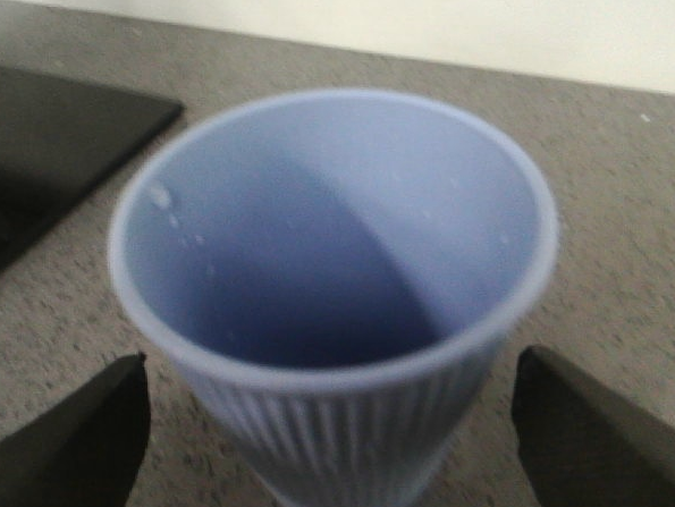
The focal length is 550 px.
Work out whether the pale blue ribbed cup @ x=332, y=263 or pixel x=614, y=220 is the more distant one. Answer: Pixel x=614, y=220
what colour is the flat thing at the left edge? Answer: black or very dark grey
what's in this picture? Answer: a pale blue ribbed cup sits on a speckled grey-brown surface between two dark gripper fingers, with a flat dark object off to the left.
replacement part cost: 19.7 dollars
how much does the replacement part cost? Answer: 19.7 dollars
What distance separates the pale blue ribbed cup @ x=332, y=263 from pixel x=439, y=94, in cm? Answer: 20.9 cm
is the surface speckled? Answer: yes, it has little specks all over it.
